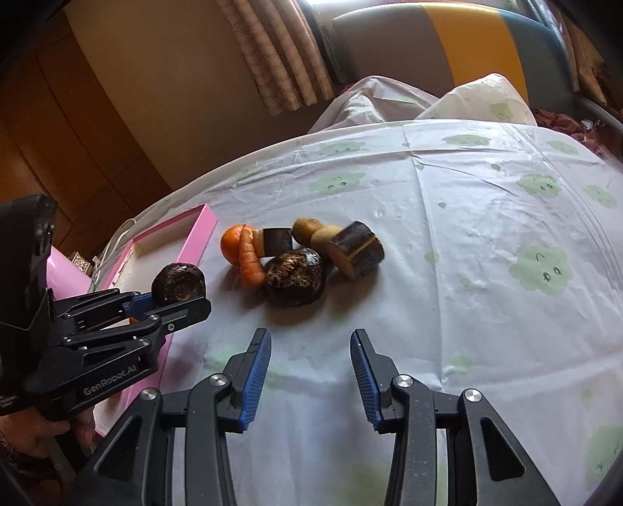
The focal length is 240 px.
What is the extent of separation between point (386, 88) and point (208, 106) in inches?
40.04

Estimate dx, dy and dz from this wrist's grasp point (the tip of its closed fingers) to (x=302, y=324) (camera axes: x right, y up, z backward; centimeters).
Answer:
(-0.6, 0.1, -3.1)

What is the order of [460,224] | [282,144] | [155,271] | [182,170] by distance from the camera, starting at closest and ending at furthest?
[460,224] < [155,271] < [282,144] < [182,170]

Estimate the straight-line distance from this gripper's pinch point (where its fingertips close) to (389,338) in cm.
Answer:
4.6

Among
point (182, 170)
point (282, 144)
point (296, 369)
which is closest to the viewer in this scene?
point (296, 369)

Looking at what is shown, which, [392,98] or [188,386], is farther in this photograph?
[392,98]

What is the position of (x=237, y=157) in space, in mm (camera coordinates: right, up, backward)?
(-435, 687, -1275)

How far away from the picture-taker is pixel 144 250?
1.126ft

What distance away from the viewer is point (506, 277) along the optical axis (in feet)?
0.397

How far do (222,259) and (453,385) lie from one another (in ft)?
0.767

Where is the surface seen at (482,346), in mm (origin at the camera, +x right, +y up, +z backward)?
(97, -42, -105)

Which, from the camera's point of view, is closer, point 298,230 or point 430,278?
point 430,278

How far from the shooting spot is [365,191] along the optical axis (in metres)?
0.229

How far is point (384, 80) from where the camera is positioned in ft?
1.596

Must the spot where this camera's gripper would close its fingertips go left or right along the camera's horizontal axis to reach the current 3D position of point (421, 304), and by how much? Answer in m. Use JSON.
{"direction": "right", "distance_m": 0.068}

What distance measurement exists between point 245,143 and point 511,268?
4.537ft

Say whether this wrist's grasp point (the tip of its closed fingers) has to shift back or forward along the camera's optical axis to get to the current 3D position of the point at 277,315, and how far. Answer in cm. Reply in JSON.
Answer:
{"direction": "forward", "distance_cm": 4.3}

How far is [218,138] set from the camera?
3.854ft

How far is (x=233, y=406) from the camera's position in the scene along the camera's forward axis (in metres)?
0.068

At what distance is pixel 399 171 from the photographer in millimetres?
231

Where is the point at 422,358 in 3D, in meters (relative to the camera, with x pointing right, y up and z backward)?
(0.062, -0.048, -0.116)

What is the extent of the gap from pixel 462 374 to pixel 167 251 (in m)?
0.363

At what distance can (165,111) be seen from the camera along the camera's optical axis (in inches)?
40.56

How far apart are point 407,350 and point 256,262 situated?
0.412 ft

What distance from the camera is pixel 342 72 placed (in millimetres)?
769

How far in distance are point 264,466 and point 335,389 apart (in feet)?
0.211

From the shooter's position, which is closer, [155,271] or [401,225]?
[401,225]
